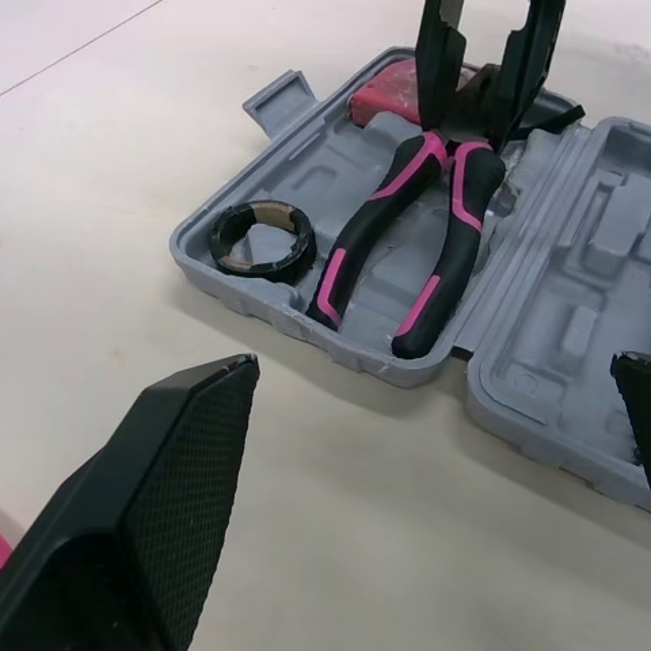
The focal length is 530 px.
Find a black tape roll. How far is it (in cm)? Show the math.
Location: (229, 229)
Endpoints: (210, 230), (314, 247)
Size in pixels = √((314 − 210)² + (247 − 230)²) = 105 px
Real size ≈ 4.3 cm
Depth = focal length × real size ÷ size in pixels = 530 × 4.3 ÷ 105 = 21.7 cm
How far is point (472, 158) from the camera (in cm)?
21.9
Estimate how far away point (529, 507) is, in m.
0.166
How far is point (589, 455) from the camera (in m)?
0.159
